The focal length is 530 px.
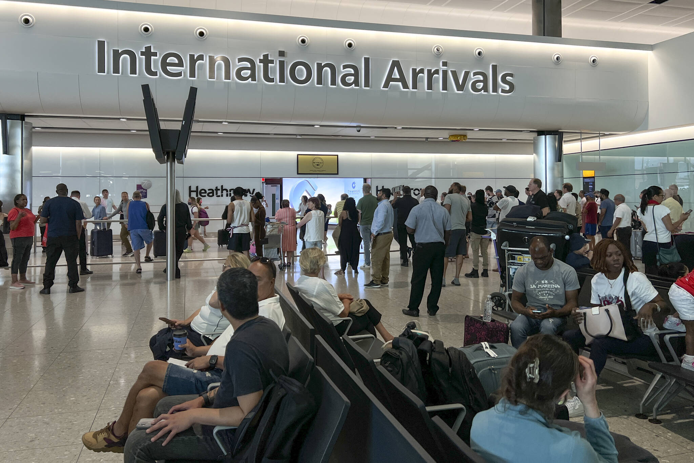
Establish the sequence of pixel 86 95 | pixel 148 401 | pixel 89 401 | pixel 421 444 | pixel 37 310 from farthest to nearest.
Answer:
pixel 86 95 > pixel 37 310 > pixel 89 401 > pixel 148 401 > pixel 421 444

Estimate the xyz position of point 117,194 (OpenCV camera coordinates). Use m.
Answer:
(-8.56, -1.37, 19.92)

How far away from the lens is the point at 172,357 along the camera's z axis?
3.72m

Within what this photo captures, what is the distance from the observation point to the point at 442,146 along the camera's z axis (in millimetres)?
22703

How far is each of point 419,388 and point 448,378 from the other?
14cm

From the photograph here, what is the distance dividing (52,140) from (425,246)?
17226 millimetres

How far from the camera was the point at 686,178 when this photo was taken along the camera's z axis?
15.6 metres

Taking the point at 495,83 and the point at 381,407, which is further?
the point at 495,83

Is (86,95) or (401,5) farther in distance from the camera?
(401,5)

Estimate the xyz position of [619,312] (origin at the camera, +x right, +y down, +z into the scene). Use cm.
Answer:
(191, 57, 374)

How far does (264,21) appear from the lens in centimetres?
1334

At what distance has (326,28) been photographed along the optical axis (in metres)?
13.8

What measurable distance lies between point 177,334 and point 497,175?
71.6 ft

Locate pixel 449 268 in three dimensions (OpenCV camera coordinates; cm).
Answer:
(221, 80, 1153)

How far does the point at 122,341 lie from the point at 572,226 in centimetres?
547

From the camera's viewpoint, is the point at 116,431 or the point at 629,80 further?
the point at 629,80

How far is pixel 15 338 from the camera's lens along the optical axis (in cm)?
575

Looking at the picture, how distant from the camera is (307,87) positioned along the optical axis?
13.8 meters

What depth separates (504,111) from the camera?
15.4 meters

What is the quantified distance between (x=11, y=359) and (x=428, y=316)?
4.55 m

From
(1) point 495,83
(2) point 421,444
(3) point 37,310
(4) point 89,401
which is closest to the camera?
(2) point 421,444

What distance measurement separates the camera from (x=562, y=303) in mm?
4383

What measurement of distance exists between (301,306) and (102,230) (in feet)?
33.2
